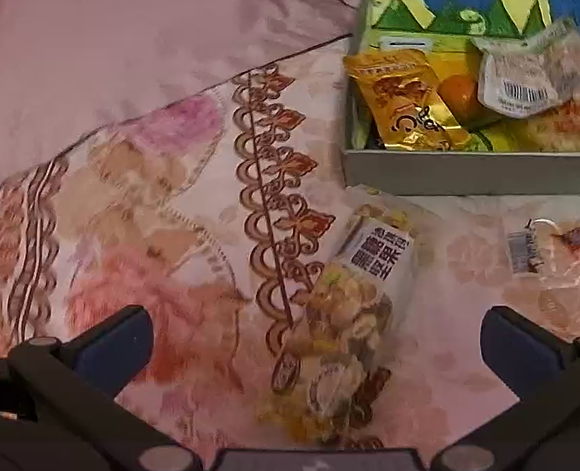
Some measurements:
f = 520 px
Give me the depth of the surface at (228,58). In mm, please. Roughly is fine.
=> 417 millimeters
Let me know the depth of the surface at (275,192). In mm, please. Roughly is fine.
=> 311 millimeters
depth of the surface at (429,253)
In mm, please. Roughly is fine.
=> 267 millimeters
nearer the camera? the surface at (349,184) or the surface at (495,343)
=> the surface at (495,343)
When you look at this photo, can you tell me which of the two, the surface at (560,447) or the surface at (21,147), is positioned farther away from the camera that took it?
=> the surface at (21,147)
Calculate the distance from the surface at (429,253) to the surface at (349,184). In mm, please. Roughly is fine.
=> 65 millimeters
